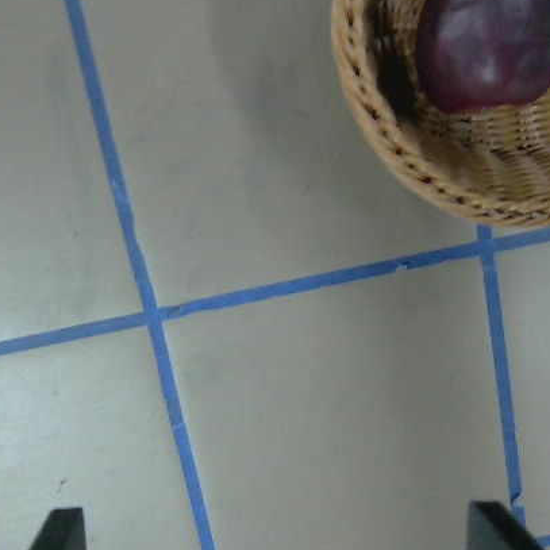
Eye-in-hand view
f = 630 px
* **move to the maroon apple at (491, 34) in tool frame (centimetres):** right by 13.5, up by 18.0, forward by 21.1
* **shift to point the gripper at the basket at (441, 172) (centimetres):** right by 11.1, up by 10.4
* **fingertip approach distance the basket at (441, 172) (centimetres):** 21.3
